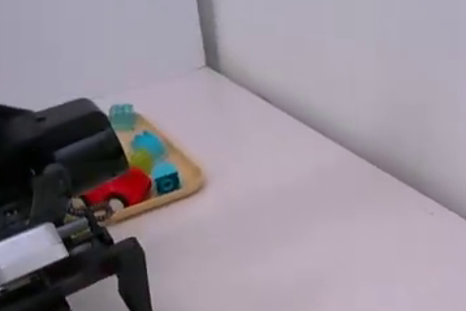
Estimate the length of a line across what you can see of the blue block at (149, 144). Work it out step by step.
True span ≈ 4.3 cm
Edge pixels: (134, 137), (165, 151)
Span in the image = √((165 − 134)² + (151 − 137)²) = 34 px
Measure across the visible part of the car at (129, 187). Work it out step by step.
True span ≈ 6.2 cm
Edge pixels: (101, 204), (149, 177)
Span in the image = √((149 − 101)² + (204 − 177)²) = 55 px
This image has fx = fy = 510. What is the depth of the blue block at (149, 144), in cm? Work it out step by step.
Distance from the camera = focal length × true span / span in the image = 510 × 4.3 / 34 = 64.5 cm
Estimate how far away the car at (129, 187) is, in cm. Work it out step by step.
Distance from the camera = focal length × true span / span in the image = 510 × 6.2 / 55 = 57.5 cm
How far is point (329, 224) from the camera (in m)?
0.56
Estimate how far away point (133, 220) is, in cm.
57.7
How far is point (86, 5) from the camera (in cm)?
80.6
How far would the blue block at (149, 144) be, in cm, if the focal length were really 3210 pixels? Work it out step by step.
Distance from the camera = focal length × true span / span in the image = 3210 × 4.3 / 34 = 406.0 cm
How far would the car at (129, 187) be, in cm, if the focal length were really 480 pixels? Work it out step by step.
Distance from the camera = focal length × true span / span in the image = 480 × 6.2 / 55 = 54.1 cm
